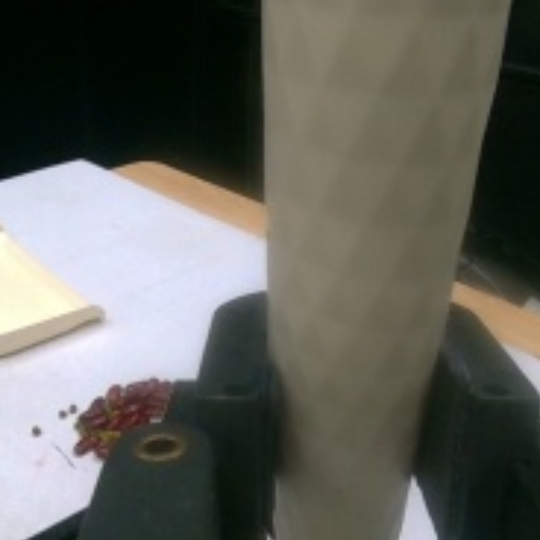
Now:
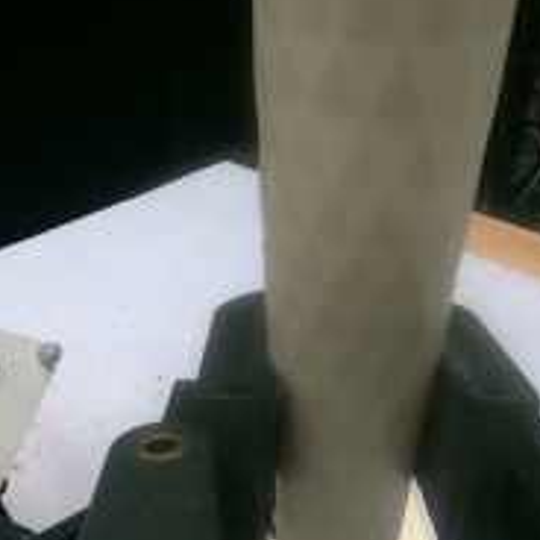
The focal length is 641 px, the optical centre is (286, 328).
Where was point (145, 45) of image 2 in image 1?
[55, 69]
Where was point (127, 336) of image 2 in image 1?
out of view
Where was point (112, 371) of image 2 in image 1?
out of view
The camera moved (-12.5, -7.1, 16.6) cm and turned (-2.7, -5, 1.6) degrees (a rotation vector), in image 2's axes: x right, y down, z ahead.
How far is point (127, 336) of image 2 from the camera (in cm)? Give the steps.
In image 1: out of view, so can't triangulate
Depth by eye ≈ 36.5 cm
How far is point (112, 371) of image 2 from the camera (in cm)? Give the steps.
In image 1: out of view, so can't triangulate
Depth by eye ≈ 33.9 cm
